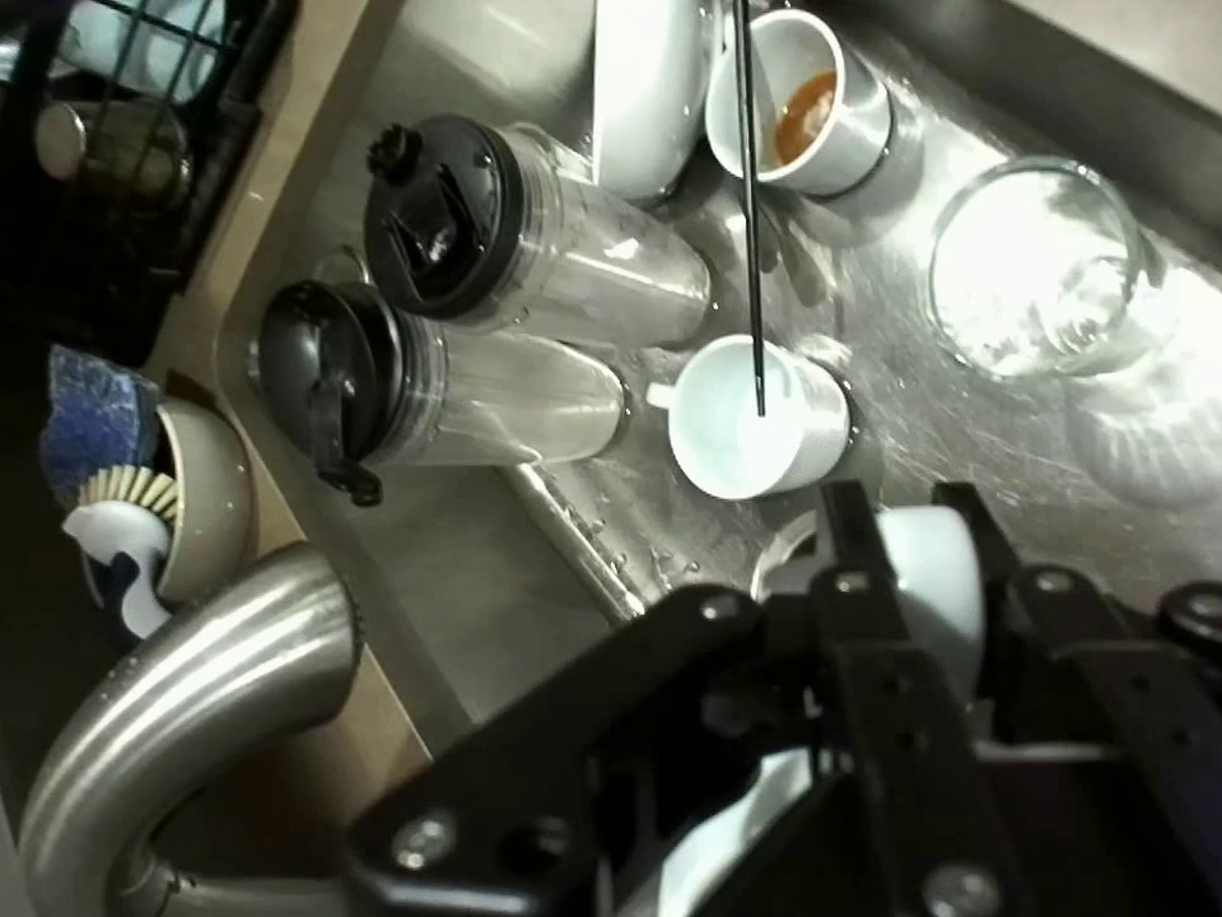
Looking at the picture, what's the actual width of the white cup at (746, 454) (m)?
Around 0.099 meters, I'd say.
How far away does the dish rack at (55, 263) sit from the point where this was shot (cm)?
Roughly 60.4 centimeters.
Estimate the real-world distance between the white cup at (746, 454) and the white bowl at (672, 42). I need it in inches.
approx 8.6 inches
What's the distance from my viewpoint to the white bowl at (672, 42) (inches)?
About 18.8 inches.
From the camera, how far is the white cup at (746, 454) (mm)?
526 millimeters.
